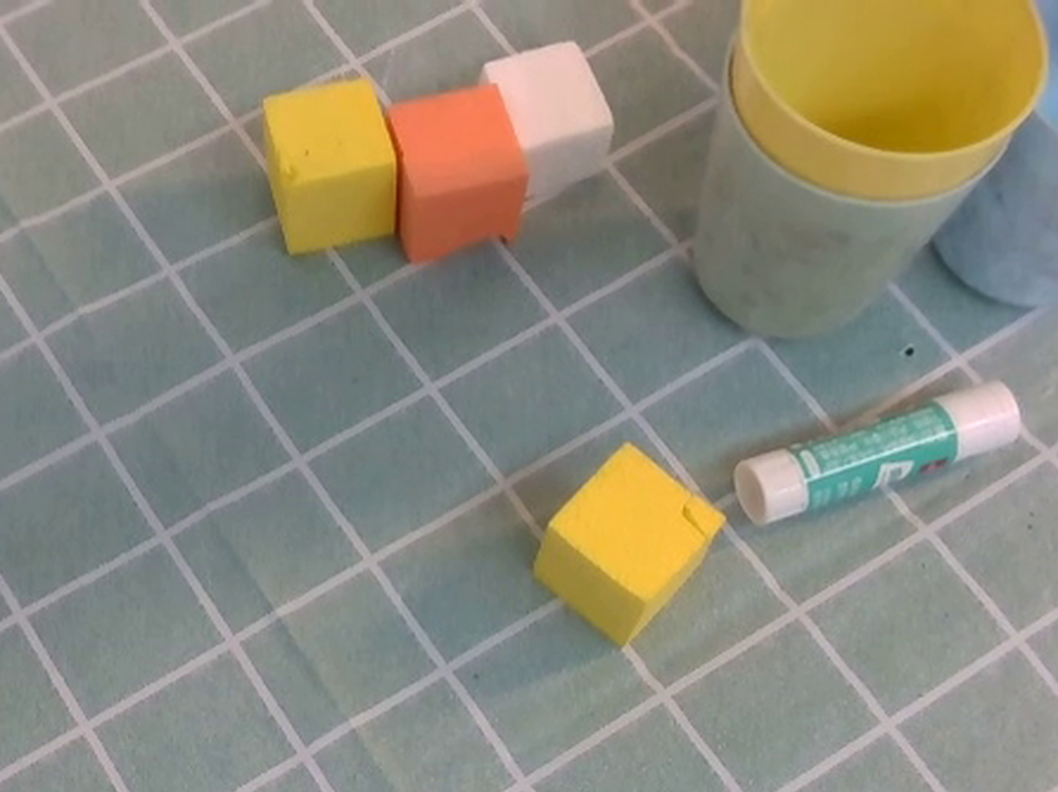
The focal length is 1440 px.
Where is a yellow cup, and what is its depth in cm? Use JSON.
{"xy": [883, 100], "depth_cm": 42.2}
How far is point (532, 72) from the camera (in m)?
0.454
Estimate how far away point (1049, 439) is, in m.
0.439
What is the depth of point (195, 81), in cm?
48.9
